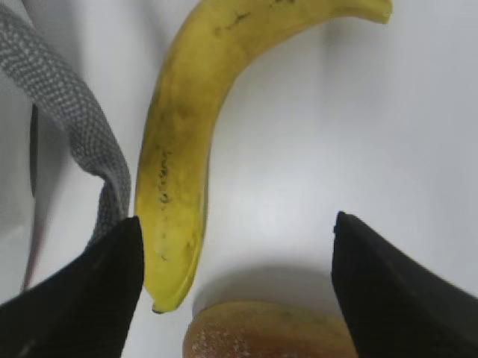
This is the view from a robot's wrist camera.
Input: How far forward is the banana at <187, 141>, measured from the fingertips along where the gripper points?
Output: About 61mm along the axis.
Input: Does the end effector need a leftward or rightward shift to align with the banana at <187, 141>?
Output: The banana at <187, 141>? left.
